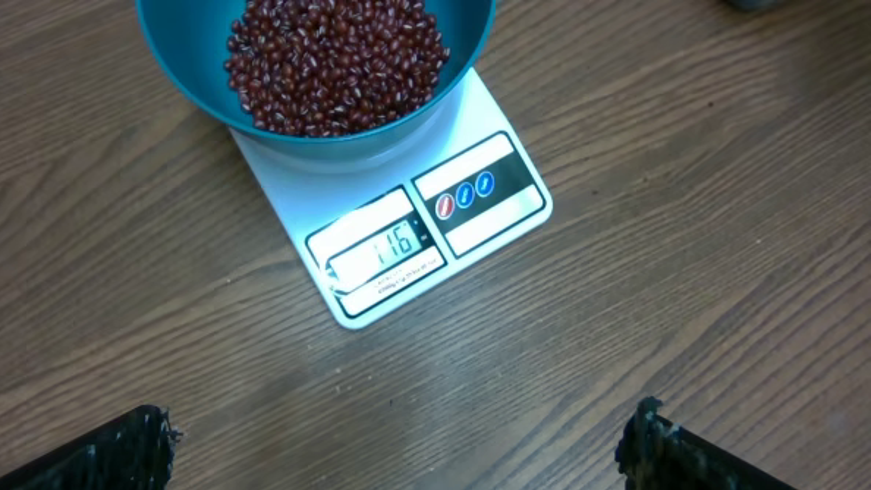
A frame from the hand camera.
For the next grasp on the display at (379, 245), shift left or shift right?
Left.

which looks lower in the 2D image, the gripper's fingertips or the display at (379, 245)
The gripper's fingertips.

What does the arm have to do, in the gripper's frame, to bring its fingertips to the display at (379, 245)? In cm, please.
Left 1.5 cm, down 4.3 cm, forward 19.1 cm.

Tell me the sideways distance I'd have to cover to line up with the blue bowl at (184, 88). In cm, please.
Left 9.6 cm.

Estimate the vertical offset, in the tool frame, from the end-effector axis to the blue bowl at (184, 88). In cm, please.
Up 5.0 cm.

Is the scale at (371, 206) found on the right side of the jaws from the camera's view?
No.

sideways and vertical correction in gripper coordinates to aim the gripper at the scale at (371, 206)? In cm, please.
Left 1.9 cm, down 2.2 cm.

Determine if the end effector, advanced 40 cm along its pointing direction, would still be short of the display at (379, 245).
No.

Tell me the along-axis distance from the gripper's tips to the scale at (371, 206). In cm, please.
20.2 cm.

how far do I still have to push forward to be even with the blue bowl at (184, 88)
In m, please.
0.149 m.

